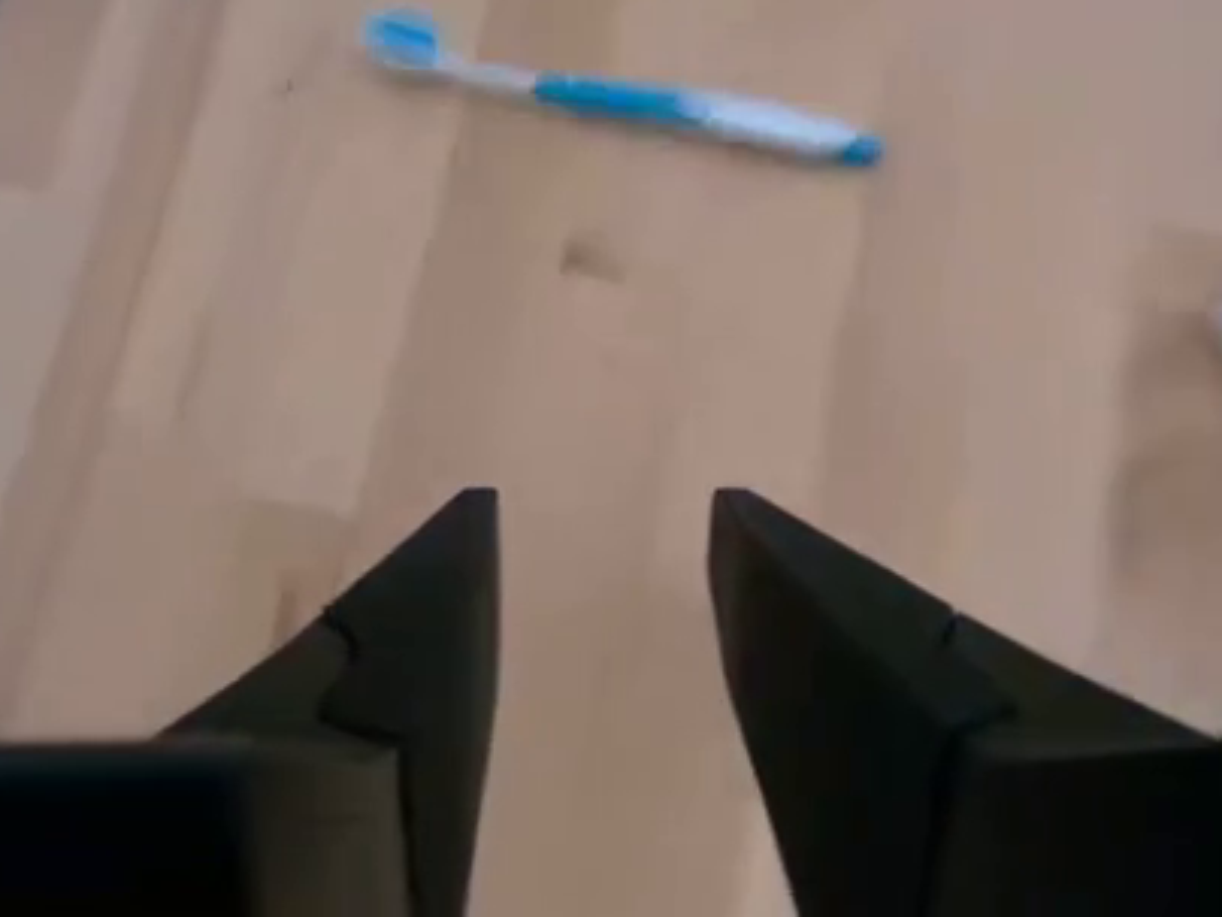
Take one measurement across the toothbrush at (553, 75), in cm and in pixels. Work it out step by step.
True span ≈ 18.8 cm
Endpoints: (364, 30), (881, 153)
Span in the image = √((881 − 364)² + (153 − 30)²) = 531 px
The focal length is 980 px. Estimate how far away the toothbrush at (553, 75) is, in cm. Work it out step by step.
Depth = focal length × true span / span in the image = 980 × 18.8 / 531 = 34.7 cm
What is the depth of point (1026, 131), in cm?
33.8
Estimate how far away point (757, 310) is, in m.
0.33
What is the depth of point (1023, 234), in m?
0.33
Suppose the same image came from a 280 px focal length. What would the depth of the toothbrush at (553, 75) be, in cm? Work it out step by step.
Depth = focal length × true span / span in the image = 280 × 18.8 / 531 = 9.9 cm
